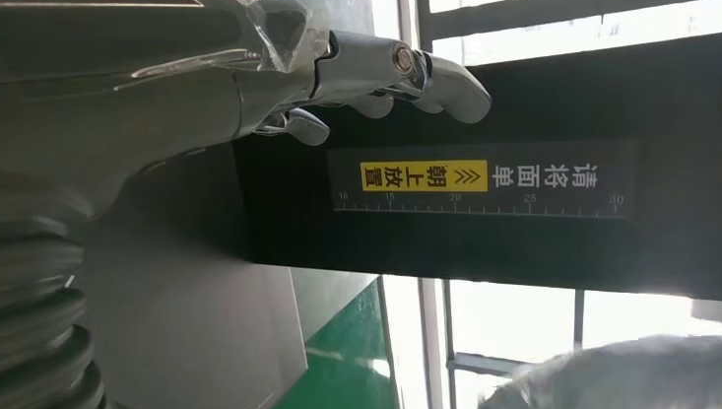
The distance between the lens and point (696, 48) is 17.8 cm.
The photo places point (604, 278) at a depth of 21.8 cm.
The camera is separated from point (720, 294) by 19.6 cm.
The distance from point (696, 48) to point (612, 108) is 3.9 cm.
